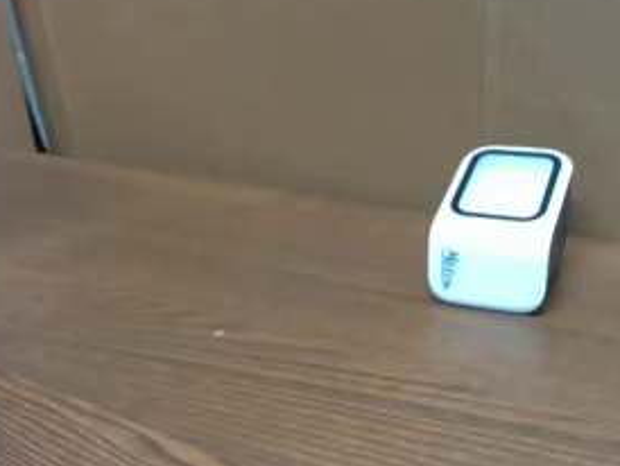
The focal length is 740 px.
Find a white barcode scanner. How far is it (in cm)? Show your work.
Position in the image: (498, 229)
Opposite edges: (434, 217), (564, 236)
Size in the image = √((564 − 434)² + (236 − 217)²) = 131 px
Actual size ≈ 9.5 cm
Depth = focal length × actual size / size in the image = 740 × 9.5 / 131 = 53.7 cm
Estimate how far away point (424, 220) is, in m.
0.710
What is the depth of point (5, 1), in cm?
101.1
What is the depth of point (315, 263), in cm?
63.4
